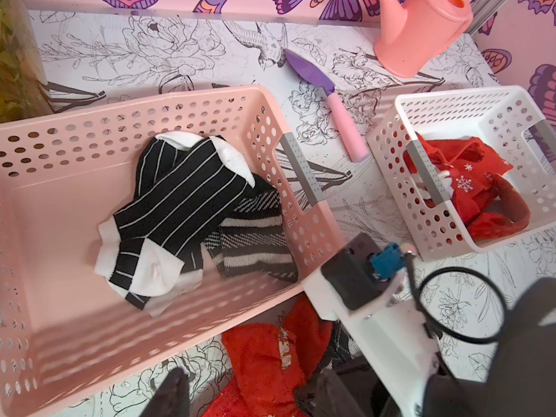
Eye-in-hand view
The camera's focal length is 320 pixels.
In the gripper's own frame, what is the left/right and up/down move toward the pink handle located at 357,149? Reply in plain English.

To center the pink handle located at 357,149 on the tool axis, the gripper moves 14.6cm to the right and 5.2cm down.

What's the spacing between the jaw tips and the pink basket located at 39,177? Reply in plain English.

The straight-line distance between the gripper tips and the pink basket is 32.8cm.

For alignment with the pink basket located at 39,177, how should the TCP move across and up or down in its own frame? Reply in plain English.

The alignment correction needed for the pink basket located at 39,177 in the gripper's frame is 21.8cm to the left and 3.7cm down.

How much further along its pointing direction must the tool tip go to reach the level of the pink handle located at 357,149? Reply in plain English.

In the gripper's forward direction, the gap from the tips to the pink handle located at 357,149 measures 37.7cm.

